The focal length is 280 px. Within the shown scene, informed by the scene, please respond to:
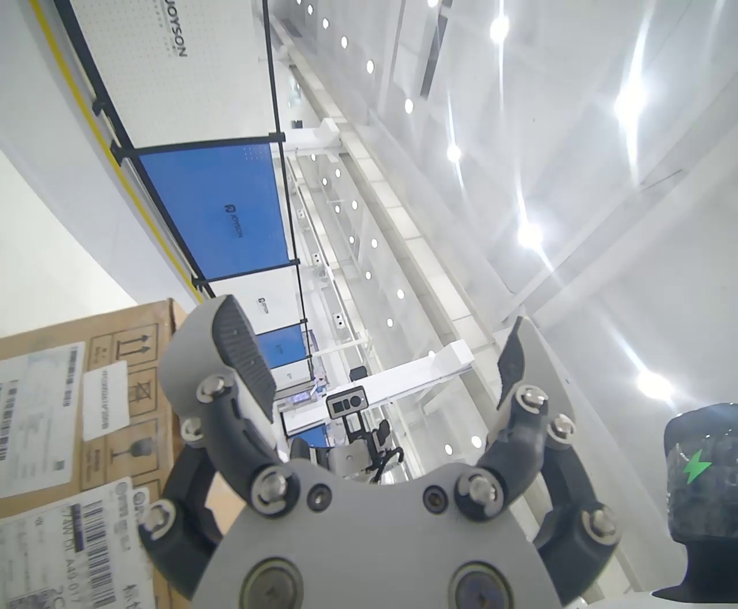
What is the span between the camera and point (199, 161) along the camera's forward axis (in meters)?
1.971

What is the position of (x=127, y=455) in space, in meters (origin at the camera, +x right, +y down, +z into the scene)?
(-0.156, 0.095, 0.162)

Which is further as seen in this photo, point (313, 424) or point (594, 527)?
point (313, 424)

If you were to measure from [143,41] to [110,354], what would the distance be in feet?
7.175

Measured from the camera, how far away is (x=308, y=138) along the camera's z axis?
6.345 metres

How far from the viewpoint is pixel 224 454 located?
0.218ft

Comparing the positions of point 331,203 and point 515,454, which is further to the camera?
point 331,203

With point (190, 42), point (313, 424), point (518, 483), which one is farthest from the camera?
point (313, 424)

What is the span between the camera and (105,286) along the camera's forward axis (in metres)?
0.392

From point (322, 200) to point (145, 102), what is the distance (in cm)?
690.1

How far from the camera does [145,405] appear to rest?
0.179 m

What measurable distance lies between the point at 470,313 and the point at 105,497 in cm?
545.5

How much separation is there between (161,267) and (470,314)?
4.695 m

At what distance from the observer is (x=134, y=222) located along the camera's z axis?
185.6 centimetres

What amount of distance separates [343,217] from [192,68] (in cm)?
680.0

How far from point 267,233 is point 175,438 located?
2.798m

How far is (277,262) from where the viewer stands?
302.7 cm

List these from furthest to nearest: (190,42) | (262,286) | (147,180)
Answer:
(262,286) > (147,180) > (190,42)

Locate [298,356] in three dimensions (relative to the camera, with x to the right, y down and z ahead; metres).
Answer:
(-1.365, 0.926, 4.827)

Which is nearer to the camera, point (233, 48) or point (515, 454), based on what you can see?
point (515, 454)

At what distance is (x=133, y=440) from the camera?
16.7 cm

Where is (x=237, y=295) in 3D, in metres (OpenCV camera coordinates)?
(-1.633, -0.100, 3.201)

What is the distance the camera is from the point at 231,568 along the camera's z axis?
0.048 meters
